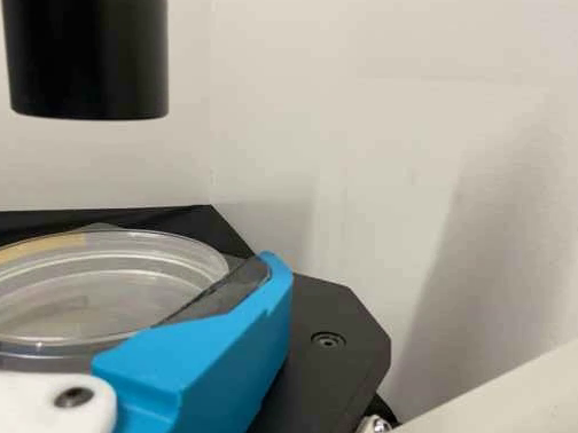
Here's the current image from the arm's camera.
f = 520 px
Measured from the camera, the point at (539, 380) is 110 mm away.
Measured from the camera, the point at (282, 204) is 658 mm away.
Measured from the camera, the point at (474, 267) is 333 mm away.
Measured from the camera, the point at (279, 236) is 674 mm away.
